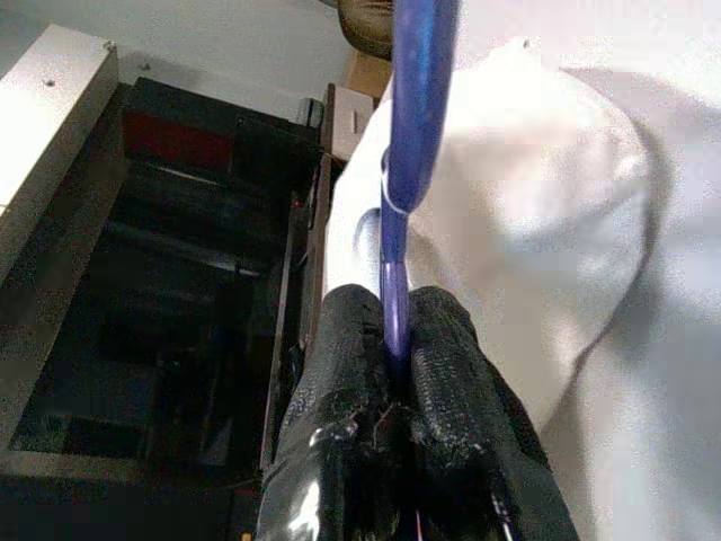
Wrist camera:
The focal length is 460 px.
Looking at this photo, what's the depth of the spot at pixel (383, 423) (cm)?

6.1 cm

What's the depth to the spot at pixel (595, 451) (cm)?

20.1 cm

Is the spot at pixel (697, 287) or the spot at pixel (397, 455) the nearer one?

the spot at pixel (397, 455)

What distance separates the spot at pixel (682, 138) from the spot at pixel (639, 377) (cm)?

10.5 cm

